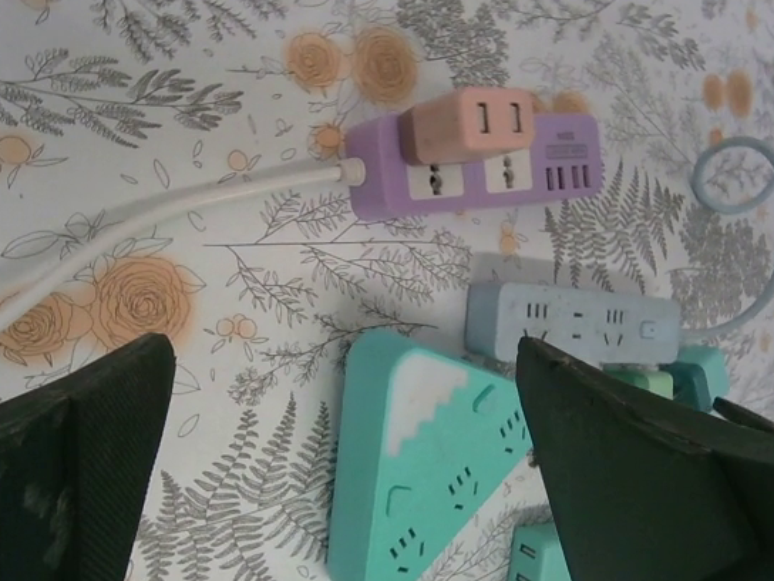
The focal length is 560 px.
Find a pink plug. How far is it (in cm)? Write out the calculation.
Position in the image: (468, 128)
Edges: (398, 133), (533, 117)
Apparent span = √((533 − 398)² + (133 − 117)²) = 136 px
True span ≈ 5.8 cm
Distance = focal length × true span / apparent span = 560 × 5.8 / 136 = 23.9 cm
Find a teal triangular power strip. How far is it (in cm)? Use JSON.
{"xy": [423, 459], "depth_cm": 26.1}
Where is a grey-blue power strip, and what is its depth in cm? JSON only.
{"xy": [571, 322], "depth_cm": 32.8}
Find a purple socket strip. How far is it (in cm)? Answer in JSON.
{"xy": [485, 173], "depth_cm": 28.9}
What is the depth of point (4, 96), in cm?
21.1
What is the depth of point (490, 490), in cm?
29.8
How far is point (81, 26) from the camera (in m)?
0.223
